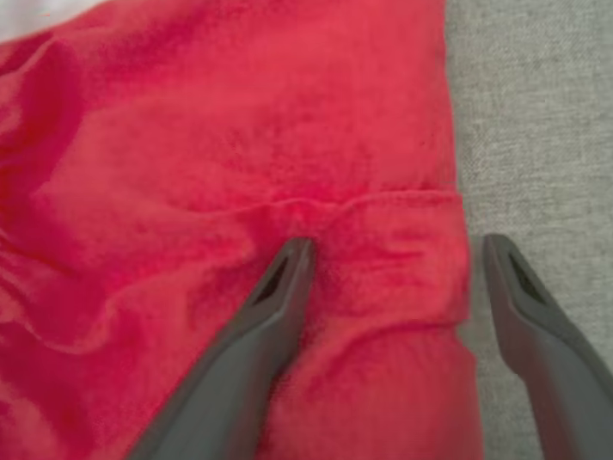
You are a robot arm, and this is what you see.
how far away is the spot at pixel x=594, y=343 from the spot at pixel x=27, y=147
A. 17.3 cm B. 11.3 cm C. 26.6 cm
A
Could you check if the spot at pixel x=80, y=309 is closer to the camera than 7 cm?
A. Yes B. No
B
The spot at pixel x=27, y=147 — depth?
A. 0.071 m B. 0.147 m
B
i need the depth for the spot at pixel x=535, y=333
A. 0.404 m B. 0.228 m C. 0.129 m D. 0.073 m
D
